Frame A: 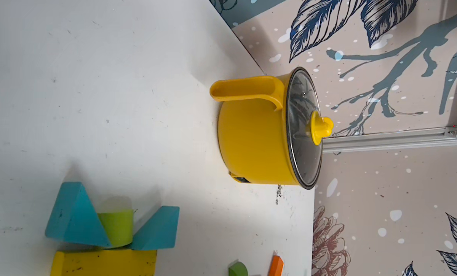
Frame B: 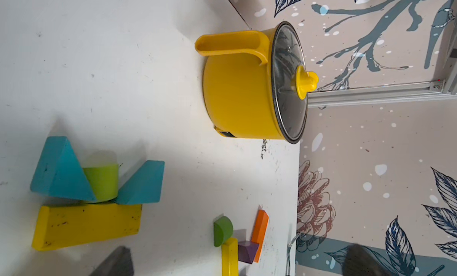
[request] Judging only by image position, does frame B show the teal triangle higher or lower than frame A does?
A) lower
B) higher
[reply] B) higher
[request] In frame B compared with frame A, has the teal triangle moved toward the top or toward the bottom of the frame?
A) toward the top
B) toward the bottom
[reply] A) toward the top
